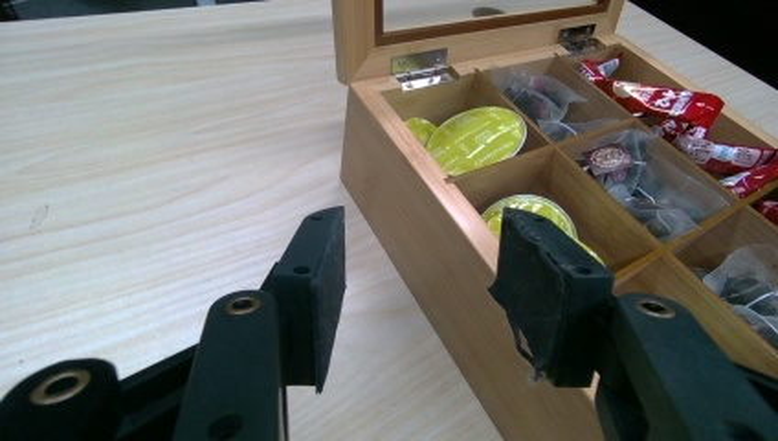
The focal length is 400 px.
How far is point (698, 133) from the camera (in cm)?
22.8
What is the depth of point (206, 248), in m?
0.221
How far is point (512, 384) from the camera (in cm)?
16.4
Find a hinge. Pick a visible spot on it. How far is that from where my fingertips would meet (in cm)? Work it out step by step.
Where the fingertips would meet: pixel (423, 247), depth ≈ 11.4 cm
Hinge: pixel (422, 68), depth ≈ 23.0 cm
Forward = object depth - fingertip depth = 23.0 - 11.4 = 11.6 cm
Right of the fingertips ≈ 1.0 cm
Down from the fingertips ≈ -9.5 cm
Straight-line distance = √(forward² + right² + down²) = √(11.6² + 1.0² + (-9.5)²) = 15.0 cm
